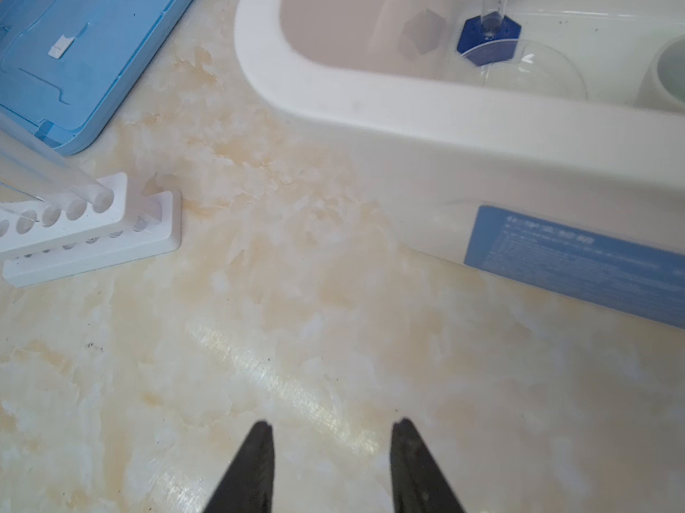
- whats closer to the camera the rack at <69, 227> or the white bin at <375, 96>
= white bin
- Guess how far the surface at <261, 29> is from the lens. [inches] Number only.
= 3.5
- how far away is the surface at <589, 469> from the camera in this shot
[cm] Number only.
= 19.9
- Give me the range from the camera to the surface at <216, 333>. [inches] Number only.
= 10.2
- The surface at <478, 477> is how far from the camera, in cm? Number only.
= 20.8
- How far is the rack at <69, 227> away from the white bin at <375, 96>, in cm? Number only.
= 26.0
